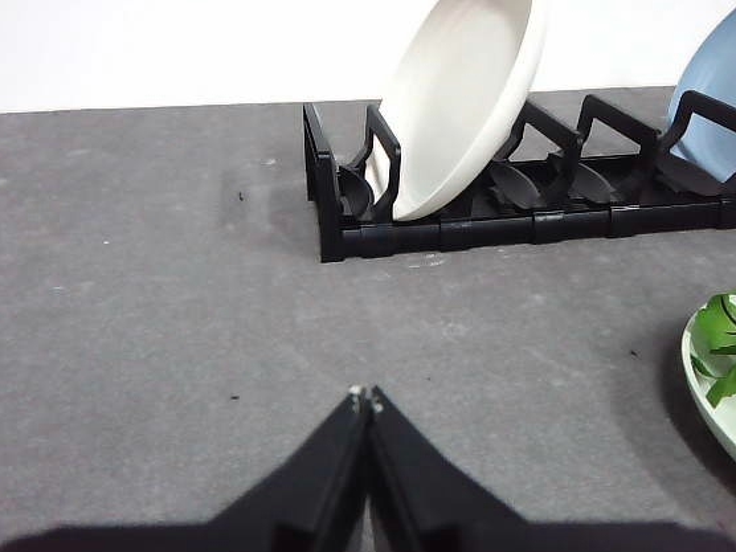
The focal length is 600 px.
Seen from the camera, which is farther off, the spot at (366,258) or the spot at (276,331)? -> the spot at (366,258)
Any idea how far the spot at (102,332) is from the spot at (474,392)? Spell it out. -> twenty-one centimetres
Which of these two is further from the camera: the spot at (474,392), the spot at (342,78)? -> the spot at (342,78)
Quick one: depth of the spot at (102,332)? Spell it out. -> thirty-five centimetres
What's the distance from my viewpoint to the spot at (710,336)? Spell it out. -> thirty centimetres
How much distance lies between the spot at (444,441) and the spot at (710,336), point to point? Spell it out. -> fifteen centimetres
